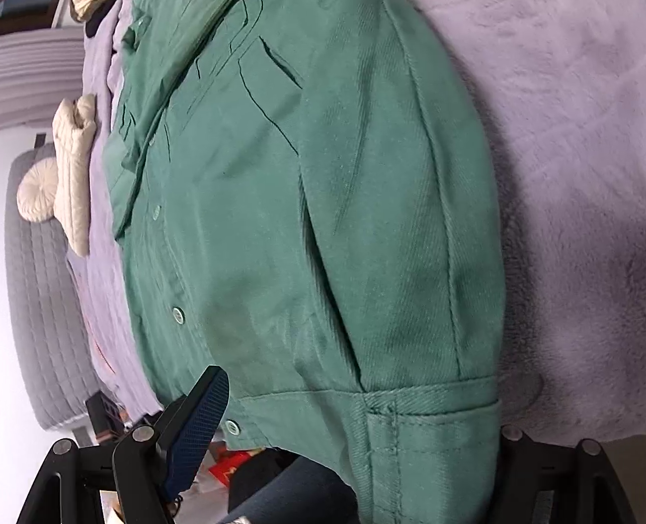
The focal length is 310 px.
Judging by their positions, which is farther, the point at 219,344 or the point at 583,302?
the point at 219,344

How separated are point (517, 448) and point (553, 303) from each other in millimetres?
47

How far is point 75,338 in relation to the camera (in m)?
1.09

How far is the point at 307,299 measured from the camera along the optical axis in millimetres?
137

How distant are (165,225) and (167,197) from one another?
0.081ft

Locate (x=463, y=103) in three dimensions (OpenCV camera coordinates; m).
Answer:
(0.038, -0.045, 0.071)

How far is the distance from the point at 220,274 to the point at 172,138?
6.46 inches

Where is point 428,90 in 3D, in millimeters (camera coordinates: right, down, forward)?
(29, -49, 73)

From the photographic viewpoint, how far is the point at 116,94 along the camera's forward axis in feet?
1.59

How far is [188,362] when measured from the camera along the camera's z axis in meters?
0.26

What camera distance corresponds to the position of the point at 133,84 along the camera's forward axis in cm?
34.4

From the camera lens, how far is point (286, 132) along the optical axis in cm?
13.4

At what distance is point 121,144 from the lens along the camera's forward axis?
41.2cm

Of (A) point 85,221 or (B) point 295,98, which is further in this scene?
(A) point 85,221

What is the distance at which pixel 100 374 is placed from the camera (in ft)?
3.26

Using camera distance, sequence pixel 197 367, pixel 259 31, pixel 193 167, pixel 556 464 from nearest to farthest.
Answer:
1. pixel 556 464
2. pixel 259 31
3. pixel 193 167
4. pixel 197 367

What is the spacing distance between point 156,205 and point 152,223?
2.0cm

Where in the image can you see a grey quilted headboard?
[41,309]
